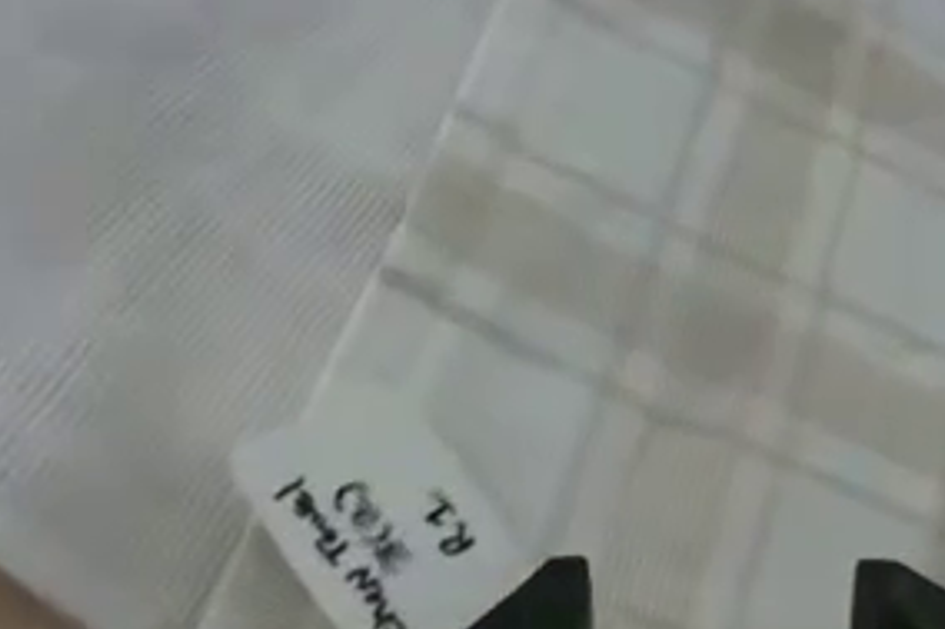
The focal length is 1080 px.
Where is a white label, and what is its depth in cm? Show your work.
Location: (377, 537)
Edges: (299, 578), (457, 467)
Apparent size = sqrt((457 - 299)^2 + (578 - 467)^2) = 193 px
Actual size ≈ 3.1 cm
Depth = focal length * actual size / apparent size = 1080 * 3.1 / 193 = 17.3 cm
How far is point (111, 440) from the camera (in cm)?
16.5
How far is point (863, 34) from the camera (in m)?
0.255
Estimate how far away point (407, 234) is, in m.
0.195
